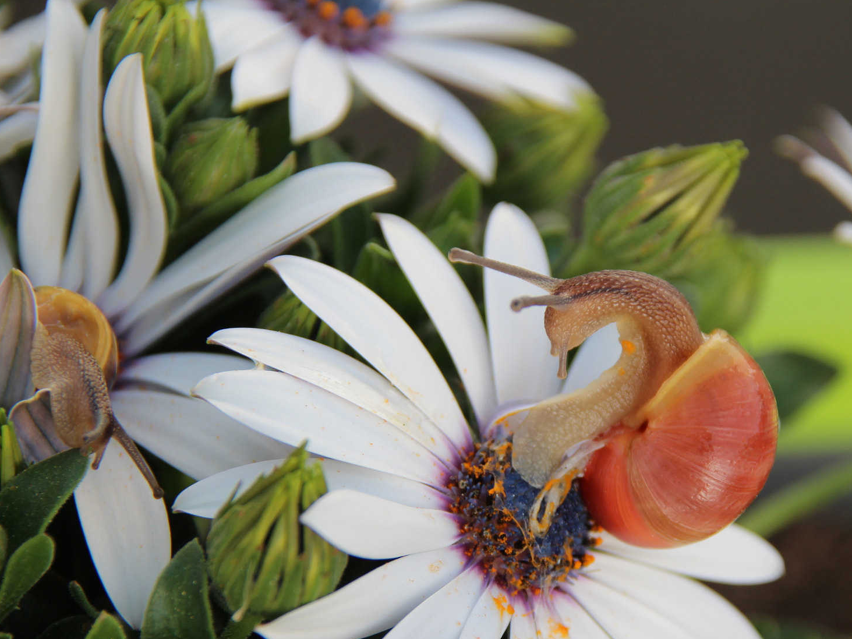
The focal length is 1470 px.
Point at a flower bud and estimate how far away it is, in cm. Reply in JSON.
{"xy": [655, 207], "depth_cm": 14.6}
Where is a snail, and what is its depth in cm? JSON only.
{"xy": [647, 411], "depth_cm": 13.1}
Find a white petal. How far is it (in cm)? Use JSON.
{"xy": [246, 245], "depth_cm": 13.2}
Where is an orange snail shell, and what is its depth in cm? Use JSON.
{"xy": [688, 452], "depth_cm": 12.6}
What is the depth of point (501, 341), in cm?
14.0
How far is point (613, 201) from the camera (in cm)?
14.8
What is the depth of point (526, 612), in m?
0.135
